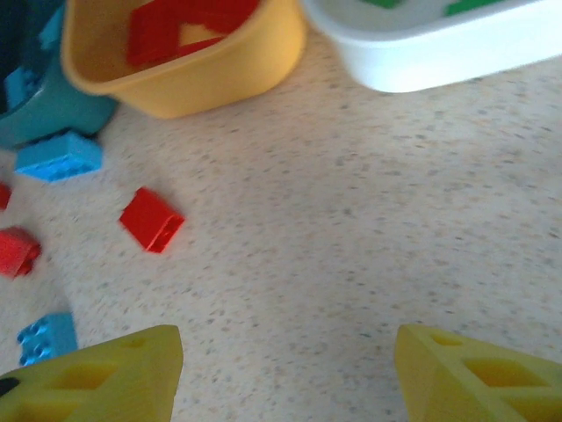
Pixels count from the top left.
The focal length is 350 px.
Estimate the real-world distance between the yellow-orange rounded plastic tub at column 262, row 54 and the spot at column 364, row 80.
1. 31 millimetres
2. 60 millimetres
2
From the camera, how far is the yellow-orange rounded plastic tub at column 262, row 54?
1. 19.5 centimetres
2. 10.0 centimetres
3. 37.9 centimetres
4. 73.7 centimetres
1
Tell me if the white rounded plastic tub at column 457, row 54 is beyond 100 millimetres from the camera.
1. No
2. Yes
2
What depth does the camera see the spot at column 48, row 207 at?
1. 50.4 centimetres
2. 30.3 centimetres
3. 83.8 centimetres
2
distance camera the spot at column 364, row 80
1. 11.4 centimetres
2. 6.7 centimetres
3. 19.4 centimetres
3
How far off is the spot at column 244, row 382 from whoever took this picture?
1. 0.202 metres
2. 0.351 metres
1
